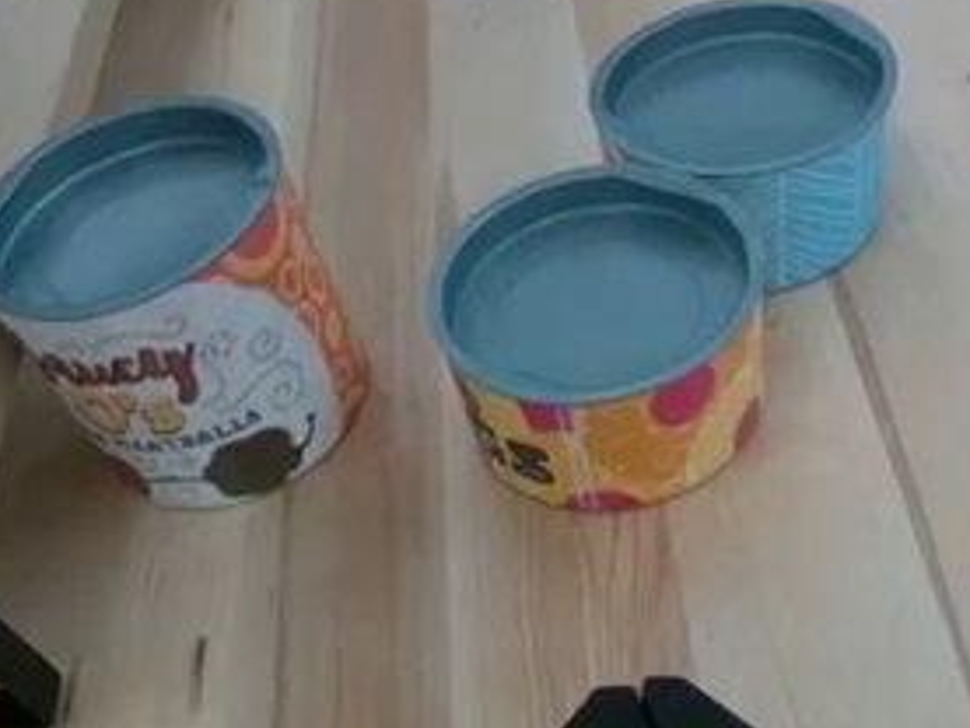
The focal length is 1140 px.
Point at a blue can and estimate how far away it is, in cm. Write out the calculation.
Location: (740, 96)
Edges: (658, 22), (880, 205)
Size in the image = √((880 − 658)² + (205 − 22)²) = 288 px
Real size ≈ 6.7 cm
Distance = focal length × real size / size in the image = 1140 × 6.7 / 288 = 26.5 cm
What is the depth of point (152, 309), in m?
0.200
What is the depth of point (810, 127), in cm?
24.0
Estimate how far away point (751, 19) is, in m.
0.257
